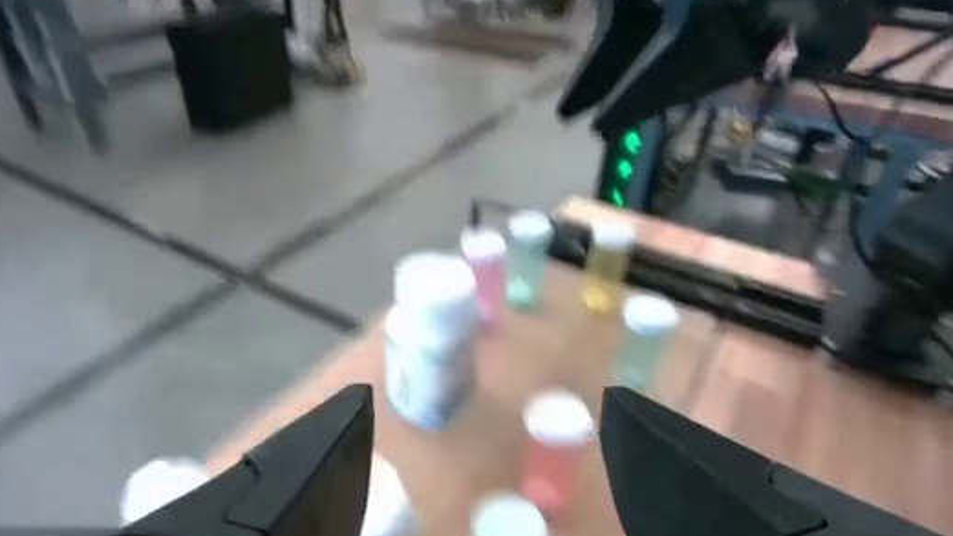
measured depth of the pink bottle at (560, 425) - 25 cm
